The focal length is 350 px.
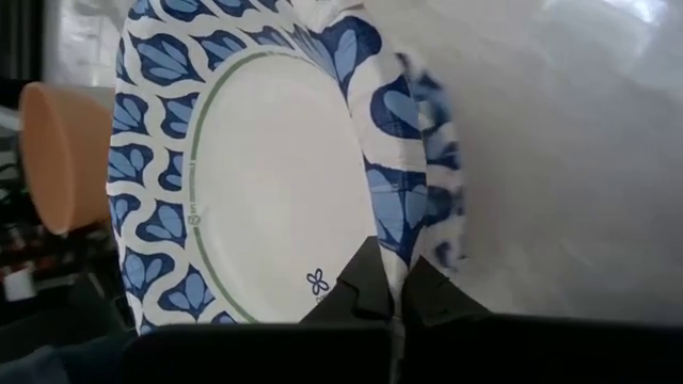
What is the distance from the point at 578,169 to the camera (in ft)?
0.495

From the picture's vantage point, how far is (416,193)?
3.16 inches

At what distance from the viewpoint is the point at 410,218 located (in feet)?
0.258

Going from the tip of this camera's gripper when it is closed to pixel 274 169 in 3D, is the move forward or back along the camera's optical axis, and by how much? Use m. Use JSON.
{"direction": "forward", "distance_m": 0.054}

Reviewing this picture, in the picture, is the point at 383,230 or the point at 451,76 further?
the point at 451,76

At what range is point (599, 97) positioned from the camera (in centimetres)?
14.3

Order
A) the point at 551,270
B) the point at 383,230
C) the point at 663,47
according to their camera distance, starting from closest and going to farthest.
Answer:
the point at 383,230
the point at 663,47
the point at 551,270

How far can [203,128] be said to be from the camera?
0.183 metres

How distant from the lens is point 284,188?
0.162 metres

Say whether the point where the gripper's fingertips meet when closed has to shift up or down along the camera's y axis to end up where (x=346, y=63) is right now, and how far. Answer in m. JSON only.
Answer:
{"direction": "up", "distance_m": 0.050}

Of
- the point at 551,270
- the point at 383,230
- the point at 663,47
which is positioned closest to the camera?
the point at 383,230

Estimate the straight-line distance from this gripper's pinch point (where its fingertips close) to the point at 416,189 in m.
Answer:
0.035

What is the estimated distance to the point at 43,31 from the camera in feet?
1.734

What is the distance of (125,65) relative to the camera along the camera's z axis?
16.8 centimetres

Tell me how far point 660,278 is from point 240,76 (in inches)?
7.88

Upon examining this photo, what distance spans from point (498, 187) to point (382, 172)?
0.115 meters

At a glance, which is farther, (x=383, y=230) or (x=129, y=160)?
(x=129, y=160)

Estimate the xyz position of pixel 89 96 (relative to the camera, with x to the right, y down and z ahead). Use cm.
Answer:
(-25.4, -9.7, 34.2)

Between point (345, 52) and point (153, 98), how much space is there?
0.441 ft

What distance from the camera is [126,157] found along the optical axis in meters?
0.178

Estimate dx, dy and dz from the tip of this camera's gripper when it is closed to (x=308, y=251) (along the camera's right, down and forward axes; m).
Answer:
(-0.026, 0.008, 0.049)

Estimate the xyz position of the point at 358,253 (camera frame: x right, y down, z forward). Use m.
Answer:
(0.004, 0.016, 0.091)

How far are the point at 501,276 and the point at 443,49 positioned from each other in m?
0.121

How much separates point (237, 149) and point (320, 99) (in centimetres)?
5.9

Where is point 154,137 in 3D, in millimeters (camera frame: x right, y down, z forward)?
(-99, -30, 181)

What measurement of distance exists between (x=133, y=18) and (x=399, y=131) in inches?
5.93
